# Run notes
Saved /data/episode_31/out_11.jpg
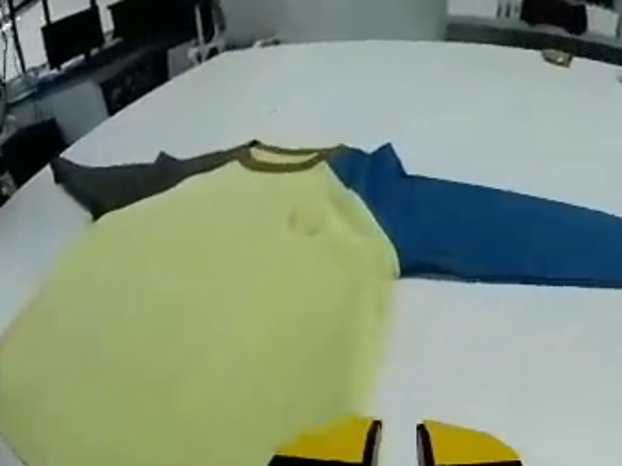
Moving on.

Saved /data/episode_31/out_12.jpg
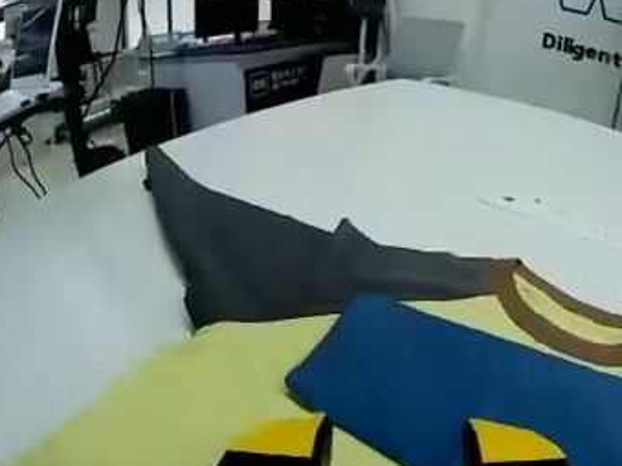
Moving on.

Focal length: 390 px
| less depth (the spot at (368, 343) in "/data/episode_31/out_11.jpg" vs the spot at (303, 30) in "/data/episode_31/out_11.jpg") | spot at (368, 343) in "/data/episode_31/out_11.jpg" |
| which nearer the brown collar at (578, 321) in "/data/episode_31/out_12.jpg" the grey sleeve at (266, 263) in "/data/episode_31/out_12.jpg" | brown collar |
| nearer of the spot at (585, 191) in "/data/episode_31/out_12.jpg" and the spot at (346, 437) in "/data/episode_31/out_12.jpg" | spot at (346, 437) in "/data/episode_31/out_12.jpg" |
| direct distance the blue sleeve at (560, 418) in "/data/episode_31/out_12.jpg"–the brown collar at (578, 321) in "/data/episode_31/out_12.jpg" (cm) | 8 |
